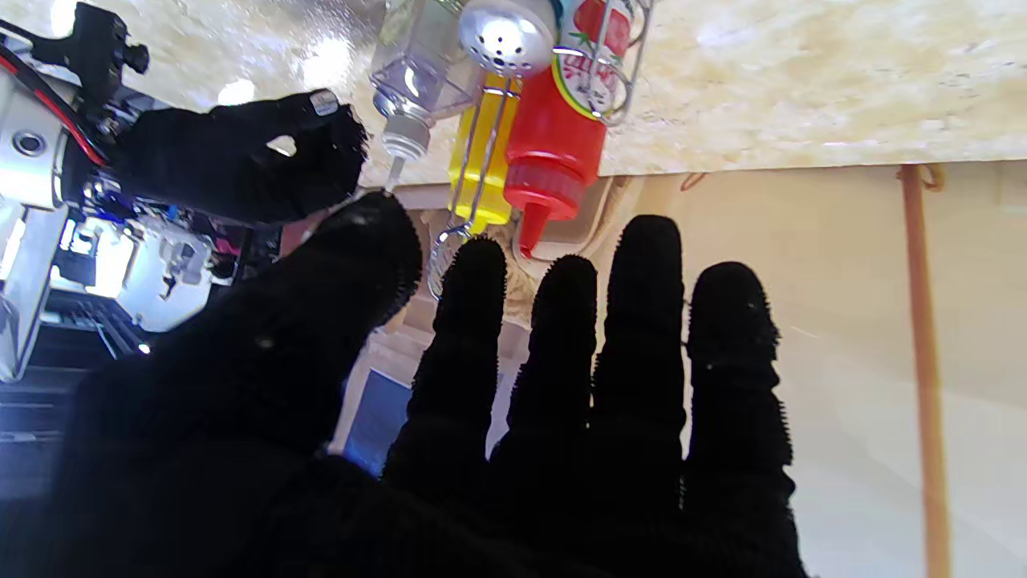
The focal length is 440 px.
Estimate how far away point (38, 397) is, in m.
3.62
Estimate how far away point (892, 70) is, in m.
0.25
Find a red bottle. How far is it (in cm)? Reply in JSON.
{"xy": [554, 149], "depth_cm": 19.8}
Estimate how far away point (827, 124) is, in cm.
31.3
